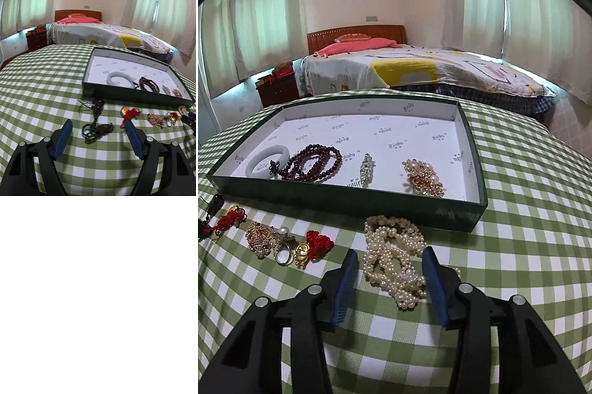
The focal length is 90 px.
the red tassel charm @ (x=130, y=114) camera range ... 0.148m
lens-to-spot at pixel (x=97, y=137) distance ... 0.127m
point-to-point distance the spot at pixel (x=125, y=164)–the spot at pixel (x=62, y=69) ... 0.259m
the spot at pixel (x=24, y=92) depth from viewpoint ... 0.167m
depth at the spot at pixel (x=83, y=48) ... 0.359m
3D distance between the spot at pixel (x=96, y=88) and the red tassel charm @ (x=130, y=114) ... 0.072m
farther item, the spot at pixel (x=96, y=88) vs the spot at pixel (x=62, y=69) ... the spot at pixel (x=62, y=69)
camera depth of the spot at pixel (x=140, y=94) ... 0.161m
